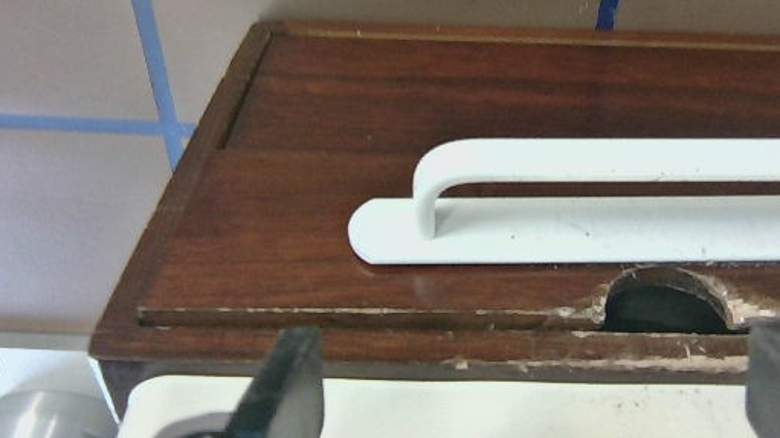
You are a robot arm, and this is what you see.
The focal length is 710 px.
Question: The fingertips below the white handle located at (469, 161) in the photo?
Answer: yes

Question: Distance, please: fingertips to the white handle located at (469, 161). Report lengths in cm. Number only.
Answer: 7

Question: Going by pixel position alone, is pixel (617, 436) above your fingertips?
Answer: no

